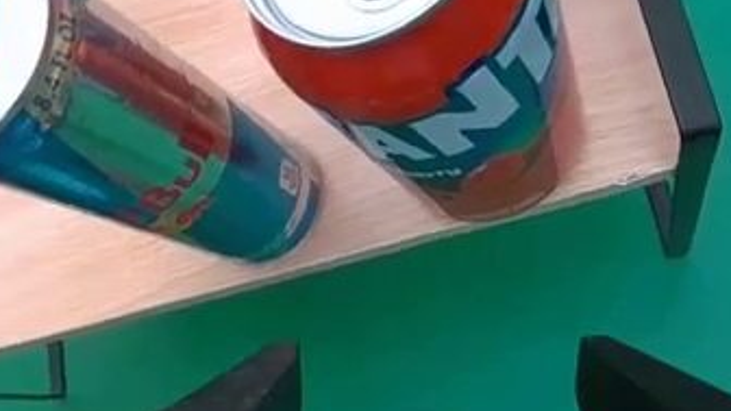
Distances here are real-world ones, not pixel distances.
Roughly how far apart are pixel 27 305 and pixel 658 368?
29.7 cm

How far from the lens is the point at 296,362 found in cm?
10.0

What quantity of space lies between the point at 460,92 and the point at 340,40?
27mm

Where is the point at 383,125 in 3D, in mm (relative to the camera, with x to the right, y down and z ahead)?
(4, -17, 151)

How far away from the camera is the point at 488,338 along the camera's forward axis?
14.83 inches

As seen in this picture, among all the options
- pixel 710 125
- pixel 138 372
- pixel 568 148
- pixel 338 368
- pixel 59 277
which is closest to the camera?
pixel 710 125

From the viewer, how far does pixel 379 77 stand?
13.6cm

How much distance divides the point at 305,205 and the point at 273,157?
0.098 ft

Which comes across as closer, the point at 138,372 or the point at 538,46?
the point at 538,46

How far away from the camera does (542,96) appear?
0.171 meters

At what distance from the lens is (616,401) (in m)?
0.089

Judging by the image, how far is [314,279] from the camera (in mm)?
424

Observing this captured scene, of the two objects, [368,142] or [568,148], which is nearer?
[368,142]

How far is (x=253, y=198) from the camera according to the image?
0.733 ft

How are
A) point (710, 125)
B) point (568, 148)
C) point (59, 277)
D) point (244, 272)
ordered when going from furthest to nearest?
point (59, 277) > point (244, 272) > point (568, 148) > point (710, 125)

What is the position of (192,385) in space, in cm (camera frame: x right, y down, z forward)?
(-10.9, 11.4, 43.7)

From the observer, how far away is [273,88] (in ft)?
0.970

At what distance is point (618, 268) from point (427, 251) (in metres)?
0.104

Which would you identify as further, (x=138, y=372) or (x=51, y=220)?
(x=138, y=372)

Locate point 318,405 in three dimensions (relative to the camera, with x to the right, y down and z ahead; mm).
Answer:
(-27, 116, 402)

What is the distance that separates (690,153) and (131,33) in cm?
15.7

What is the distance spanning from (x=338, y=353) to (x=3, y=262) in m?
0.183

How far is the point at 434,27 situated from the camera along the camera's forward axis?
130 mm
